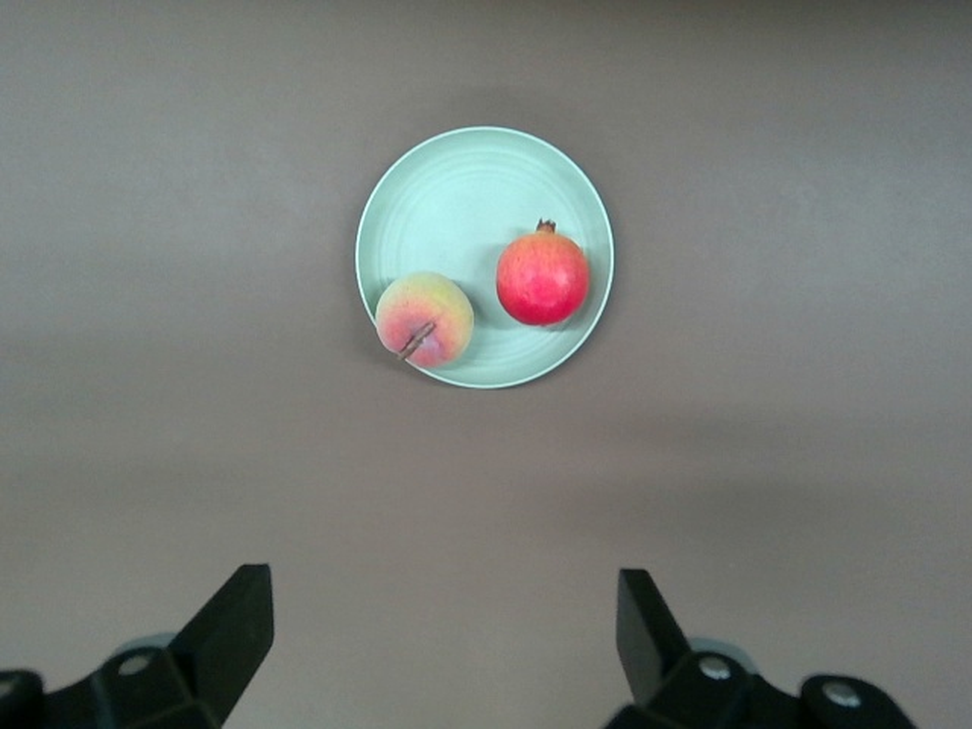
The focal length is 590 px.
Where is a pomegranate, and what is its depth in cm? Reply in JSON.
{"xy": [541, 269], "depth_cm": 46.1}
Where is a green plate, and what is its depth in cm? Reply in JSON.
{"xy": [474, 189], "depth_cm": 52.4}
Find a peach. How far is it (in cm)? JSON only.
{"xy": [422, 315], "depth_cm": 47.2}
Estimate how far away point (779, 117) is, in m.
0.521
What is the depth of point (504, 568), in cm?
57.7
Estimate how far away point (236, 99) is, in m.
0.519
